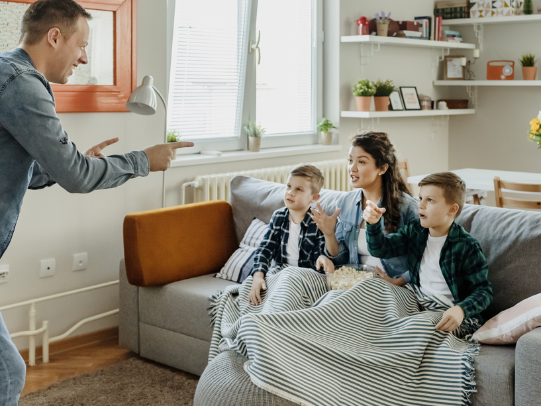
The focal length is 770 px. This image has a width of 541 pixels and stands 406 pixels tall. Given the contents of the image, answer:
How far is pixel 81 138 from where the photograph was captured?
3794 mm

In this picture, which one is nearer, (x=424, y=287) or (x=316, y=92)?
(x=424, y=287)

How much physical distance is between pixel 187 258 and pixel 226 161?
1.17 m

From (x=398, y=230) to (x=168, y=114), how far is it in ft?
6.73

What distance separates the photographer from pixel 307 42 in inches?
213

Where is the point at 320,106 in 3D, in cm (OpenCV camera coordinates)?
(36, -69, 553)

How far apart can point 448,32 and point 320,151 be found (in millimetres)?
1626

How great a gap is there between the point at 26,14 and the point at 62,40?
118mm

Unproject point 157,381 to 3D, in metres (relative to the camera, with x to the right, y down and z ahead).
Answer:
(-0.49, 0.78, 3.35)

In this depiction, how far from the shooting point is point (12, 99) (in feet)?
6.07

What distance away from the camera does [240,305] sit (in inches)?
119

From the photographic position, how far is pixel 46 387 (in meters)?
3.32

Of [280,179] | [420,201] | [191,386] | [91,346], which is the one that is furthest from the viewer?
[280,179]

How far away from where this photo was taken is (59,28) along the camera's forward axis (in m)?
2.00

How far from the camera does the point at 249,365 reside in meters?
2.53

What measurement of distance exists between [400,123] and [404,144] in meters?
0.18

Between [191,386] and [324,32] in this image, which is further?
[324,32]

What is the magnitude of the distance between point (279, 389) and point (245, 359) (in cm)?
28

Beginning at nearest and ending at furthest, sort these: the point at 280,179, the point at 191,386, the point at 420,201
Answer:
the point at 420,201
the point at 191,386
the point at 280,179

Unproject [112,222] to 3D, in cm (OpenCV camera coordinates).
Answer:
(-82, 10, 403)

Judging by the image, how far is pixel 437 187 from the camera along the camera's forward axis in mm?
2697

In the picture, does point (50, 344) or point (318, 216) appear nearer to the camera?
point (318, 216)

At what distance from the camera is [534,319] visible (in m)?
2.43
